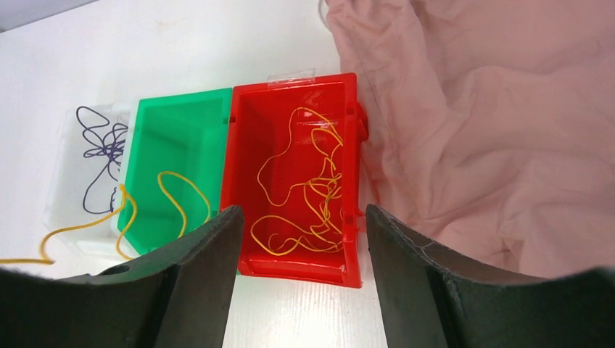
Query: how far r the fingers from the green tray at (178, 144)
No need to be exact.
Result: I'd put it at 29cm.
Query: How far must the arm move sideways so the gripper is aligned with the pink cloth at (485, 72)? No need to be exact.
Result: 16cm right, more or less.
